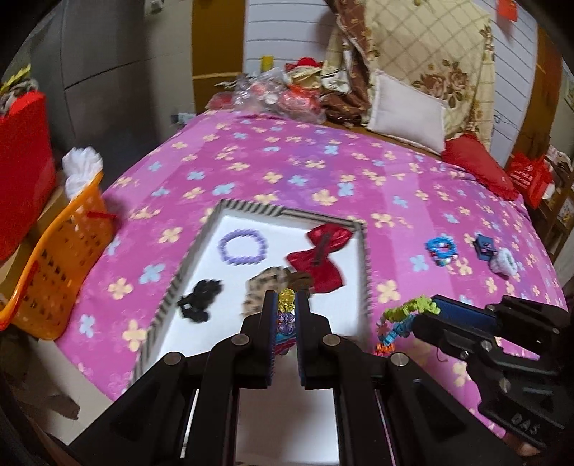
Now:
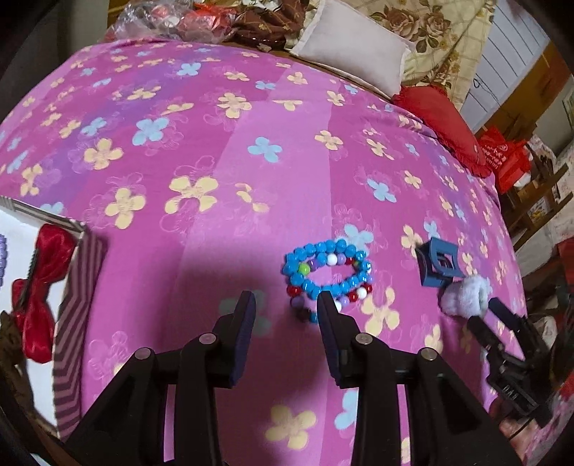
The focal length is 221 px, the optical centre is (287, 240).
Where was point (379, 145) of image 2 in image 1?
[444, 194]
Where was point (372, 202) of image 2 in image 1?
[448, 223]
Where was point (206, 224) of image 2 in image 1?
[395, 232]
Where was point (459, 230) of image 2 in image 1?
[495, 235]
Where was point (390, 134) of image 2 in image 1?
[448, 186]
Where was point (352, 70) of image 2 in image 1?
[411, 137]
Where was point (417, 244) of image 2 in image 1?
[472, 241]
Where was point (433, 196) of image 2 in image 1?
[477, 218]
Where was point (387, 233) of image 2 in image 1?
[458, 236]
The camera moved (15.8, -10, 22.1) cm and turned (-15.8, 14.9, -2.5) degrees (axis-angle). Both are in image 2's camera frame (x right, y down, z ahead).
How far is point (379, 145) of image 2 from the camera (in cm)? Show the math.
Same point in image 1: (444, 194)
Lens distortion: too large to triangulate
Depth ≈ 30.6 cm
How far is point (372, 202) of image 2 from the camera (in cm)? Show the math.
Same point in image 1: (448, 223)
Lens distortion: too large to triangulate
Depth ≈ 23.2 cm
